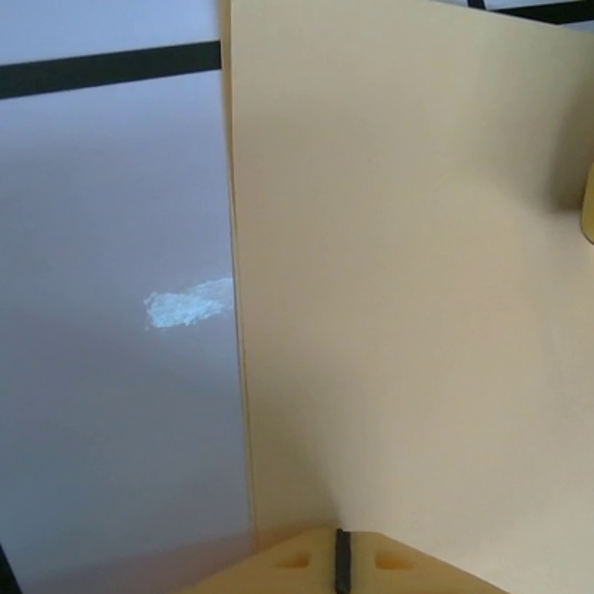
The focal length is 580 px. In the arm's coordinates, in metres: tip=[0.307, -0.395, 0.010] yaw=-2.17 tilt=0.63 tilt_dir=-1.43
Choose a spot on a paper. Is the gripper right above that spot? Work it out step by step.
Paper: at (448, 352)
Where the gripper would land: (337, 556)
Gap right in the image ≈ 0.022 m
Gap up in the image ≈ 0.033 m
Image right, in the arm's axes = (cos(yaw), sin(yaw)) = (cos(-2.17), sin(-2.17)) = (-0.564, -0.826)
Image up, in the arm's axes = (-sin(yaw), cos(yaw)) = (0.826, -0.564)
Move = gap right * image right + gap up * image up = 0.022 * (-0.564, -0.826) + 0.033 * (0.826, -0.564) = (0.015, -0.037) m
Target = tip + move = (0.307, -0.395) + (0.015, -0.037) = (0.322, -0.432) m
Length of the move = sqrt(0.015^2 + (-0.037)^2) = 0.040 m
Lined up (within 0.02 m)? 0.040 >= 0.02, so no
